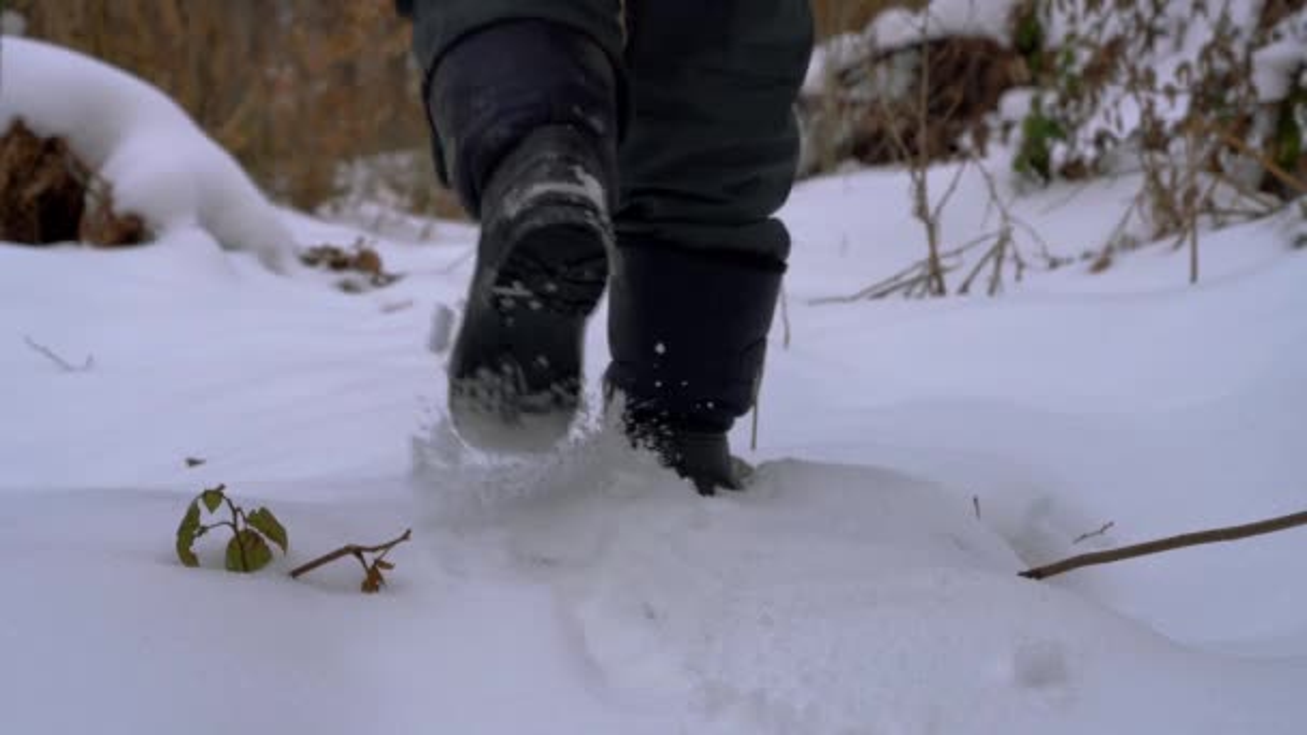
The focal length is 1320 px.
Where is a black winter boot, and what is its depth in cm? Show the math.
Location: (527, 224)
Endpoints: (519, 448), (532, 22)
Apparent size = √((532 − 519)² + (448 − 22)²) = 426 px
Physical size ≈ 35.2 cm
Distance = focal length × physical size ÷ apparent size = 1320 × 35.2 ÷ 426 = 109.1 cm
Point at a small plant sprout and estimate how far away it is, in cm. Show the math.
Location: (237, 525)
Endpoints: (181, 523), (289, 544)
Apparent size = √((289 − 181)² + (544 − 523)²) = 110 px
Physical size ≈ 8.1 cm
Distance = focal length × physical size ÷ apparent size = 1320 × 8.1 ÷ 110 = 97.2 cm
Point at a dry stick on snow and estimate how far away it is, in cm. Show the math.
Location: (351, 553)
Endpoints: (291, 572), (411, 536)
Apparent size = √((411 − 291)² + (572 − 536)²) = 125 px
Physical size ≈ 9.3 cm
Distance = focal length × physical size ÷ apparent size = 1320 × 9.3 ÷ 125 = 98.2 cm
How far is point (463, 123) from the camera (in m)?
1.098
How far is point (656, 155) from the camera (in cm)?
133.8
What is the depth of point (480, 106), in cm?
108.3
